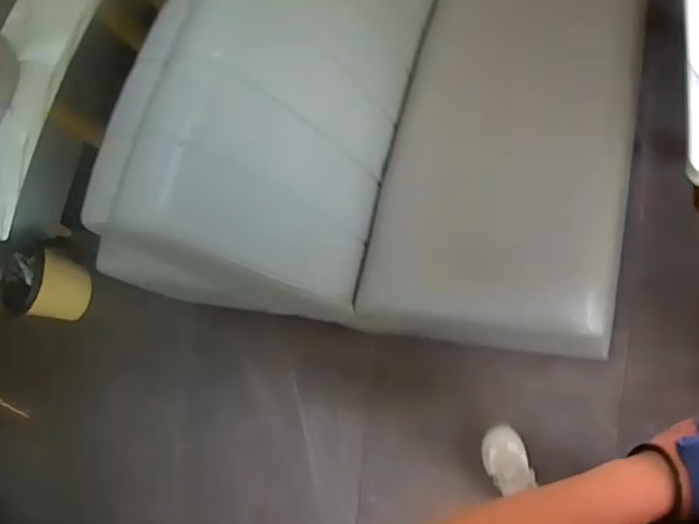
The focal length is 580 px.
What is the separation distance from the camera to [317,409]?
4.691 ft

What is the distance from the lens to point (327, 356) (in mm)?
1406

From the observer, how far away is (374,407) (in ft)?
4.37

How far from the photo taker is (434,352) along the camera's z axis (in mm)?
1243

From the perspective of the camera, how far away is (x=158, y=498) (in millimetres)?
1859

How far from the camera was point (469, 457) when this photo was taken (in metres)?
1.21

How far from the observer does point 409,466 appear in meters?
1.28

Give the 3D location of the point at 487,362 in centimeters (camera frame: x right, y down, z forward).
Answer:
(29.2, 21.3, 119.5)

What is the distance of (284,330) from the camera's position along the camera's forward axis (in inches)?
58.43

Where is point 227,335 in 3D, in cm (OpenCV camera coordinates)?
(-35.1, 19.3, 161.8)

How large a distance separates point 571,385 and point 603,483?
85.4cm

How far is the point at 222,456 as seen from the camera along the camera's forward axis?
5.368 feet

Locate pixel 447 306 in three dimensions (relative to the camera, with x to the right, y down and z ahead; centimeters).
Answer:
(16.6, 7.5, 96.7)
